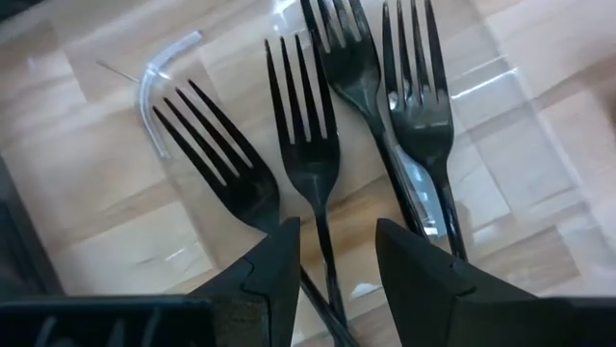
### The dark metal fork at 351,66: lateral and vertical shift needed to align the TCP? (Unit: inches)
0.2 inches to the right, then 2.1 inches up

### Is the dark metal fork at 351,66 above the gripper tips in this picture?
yes

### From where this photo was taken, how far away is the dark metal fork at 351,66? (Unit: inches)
4.9 inches

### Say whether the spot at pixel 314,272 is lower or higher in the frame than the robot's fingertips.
lower

